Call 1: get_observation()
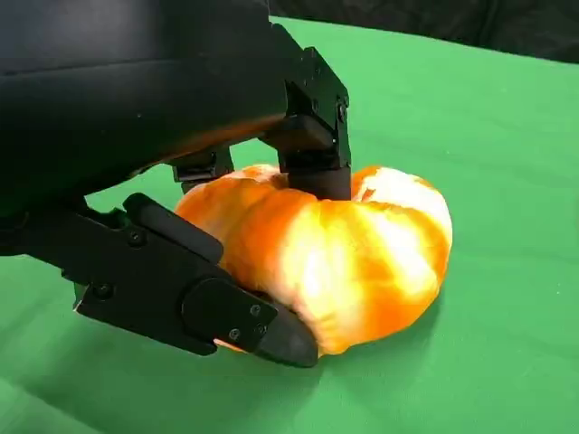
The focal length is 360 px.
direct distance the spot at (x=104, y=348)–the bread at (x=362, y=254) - 4.2 in
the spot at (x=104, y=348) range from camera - 5.5 in
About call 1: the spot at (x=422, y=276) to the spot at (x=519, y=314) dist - 2.5 in
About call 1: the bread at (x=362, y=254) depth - 4.7 in
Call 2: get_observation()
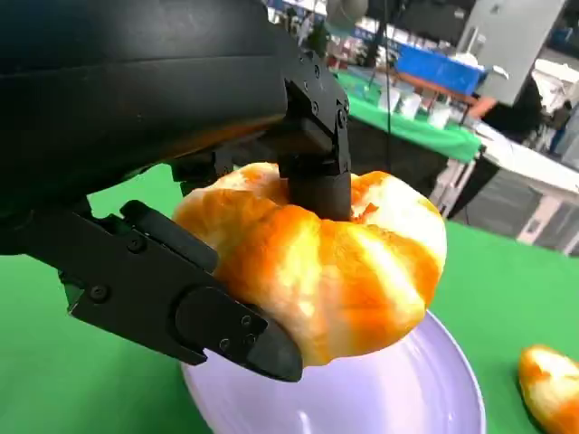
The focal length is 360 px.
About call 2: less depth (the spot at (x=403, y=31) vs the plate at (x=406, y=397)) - The plate at (x=406, y=397)
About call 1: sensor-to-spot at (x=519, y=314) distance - 6.0 in
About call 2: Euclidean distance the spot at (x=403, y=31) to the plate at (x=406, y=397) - 97.3 in
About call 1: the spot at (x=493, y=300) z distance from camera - 6.2 in
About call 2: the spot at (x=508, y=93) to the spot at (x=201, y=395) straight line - 53.7 in
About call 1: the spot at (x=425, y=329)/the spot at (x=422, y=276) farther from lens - The spot at (x=425, y=329)
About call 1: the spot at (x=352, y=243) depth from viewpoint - 4.7 in
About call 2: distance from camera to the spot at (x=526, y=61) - 44.7 in
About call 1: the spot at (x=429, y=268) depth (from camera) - 5.0 in
